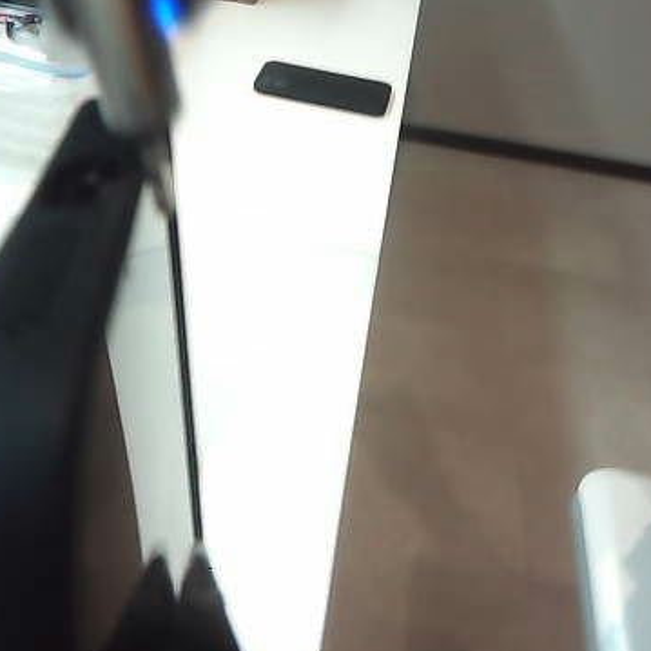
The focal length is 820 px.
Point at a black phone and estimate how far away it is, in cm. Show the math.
Pixel: (283, 80)
Edge pixels: (258, 75), (389, 101)
Size in the image = √((389 − 258)² + (101 − 75)²) = 134 px
True size ≈ 16.7 cm
Distance = focal length × true size ÷ size in the image = 820 × 16.7 ÷ 134 = 102.2 cm
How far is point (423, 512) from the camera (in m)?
1.447
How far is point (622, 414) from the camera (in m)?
1.677
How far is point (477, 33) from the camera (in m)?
2.270
